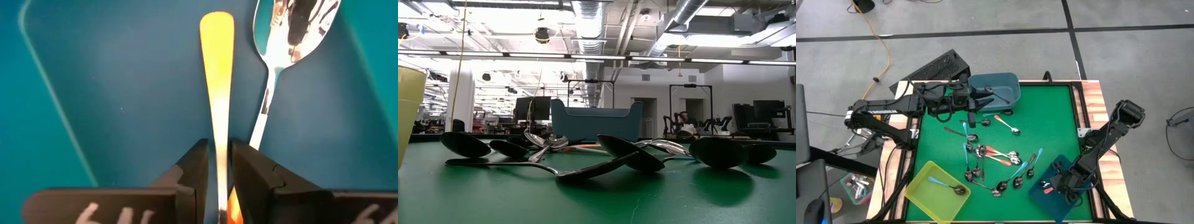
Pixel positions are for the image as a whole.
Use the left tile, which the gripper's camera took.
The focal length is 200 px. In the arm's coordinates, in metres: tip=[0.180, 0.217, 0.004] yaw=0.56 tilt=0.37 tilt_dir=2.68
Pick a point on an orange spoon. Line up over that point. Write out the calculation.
Orange spoon: pixel (217, 74)
Where the gripper would land: (220, 147)
Offset right in the image ≈ -0.001 m
Offset up in the image ≈ 0.038 m
Image right, in the arm's axes = (cos(yaw), sin(yaw)) = (cos(0.56), sin(0.56)) = (0.847, 0.531)
Image up, in the arm's axes = (-sin(yaw), cos(yaw)) = (-0.531, 0.847)
Move = offset right × image right + offset up × image up = -0.001 × (0.847, 0.531) + 0.038 × (-0.531, 0.847) = (-0.021, 0.032) m
Target = tip + move = (0.180, 0.217) + (-0.021, 0.032) = (0.159, 0.249) m
Distance to move = √((-0.021)² + 0.032²) = 0.038 m
Lined up already (within 0.02 m)? 0.038 ≥ 0.02, so no
